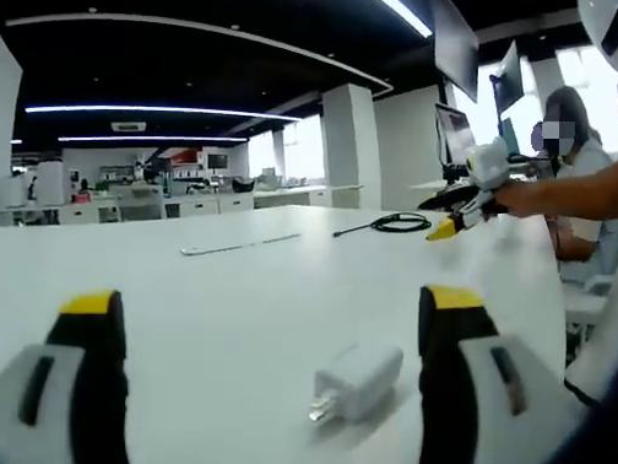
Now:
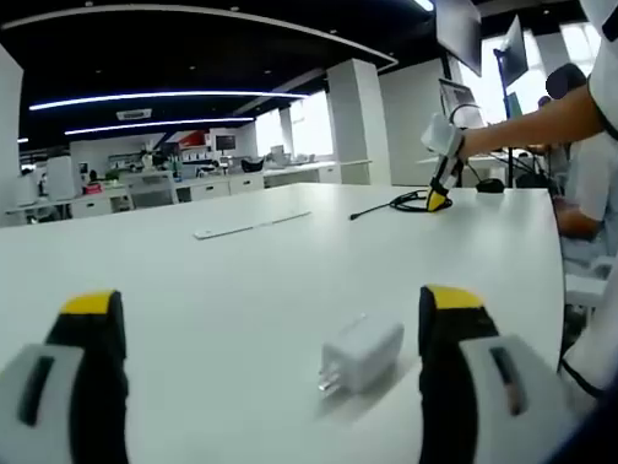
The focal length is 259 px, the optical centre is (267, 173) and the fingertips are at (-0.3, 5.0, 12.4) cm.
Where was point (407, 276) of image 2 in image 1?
[401, 300]
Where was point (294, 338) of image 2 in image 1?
[283, 362]
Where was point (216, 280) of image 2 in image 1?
[203, 298]
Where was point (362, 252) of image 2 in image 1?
[355, 276]
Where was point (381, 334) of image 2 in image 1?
[378, 360]
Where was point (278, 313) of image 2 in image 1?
[267, 336]
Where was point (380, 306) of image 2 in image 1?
[375, 332]
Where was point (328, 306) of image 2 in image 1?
[318, 329]
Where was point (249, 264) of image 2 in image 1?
[237, 283]
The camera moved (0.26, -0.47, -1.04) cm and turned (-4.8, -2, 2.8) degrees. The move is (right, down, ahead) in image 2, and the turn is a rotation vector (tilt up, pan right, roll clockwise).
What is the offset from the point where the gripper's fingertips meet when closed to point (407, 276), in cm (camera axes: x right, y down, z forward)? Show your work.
Match in image 1: (401, 300)
Lens distortion: too large to triangulate
Depth by eye ≈ 24.4 cm
Right of the camera ≈ 15.8 cm
Down from the camera ≈ 11.6 cm
From the fingertips = (right, down, depth) - fingertips = (15.8, 11.6, 24.4) - (-0.3, 5.0, 12.4) = (16.1, 6.6, 12.0) cm
Between the fingers? no
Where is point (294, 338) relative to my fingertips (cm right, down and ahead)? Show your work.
Match in image 1: (283, 362)
Lens distortion: too large to triangulate
Depth by eye ≈ 18.2 cm
Right of the camera ≈ 2.3 cm
Down from the camera ≈ 13.6 cm
From the fingertips = (right, down, depth) - fingertips = (2.3, 13.6, 18.2) - (-0.3, 5.0, 12.4) = (2.6, 8.6, 5.8) cm
Between the fingers? no
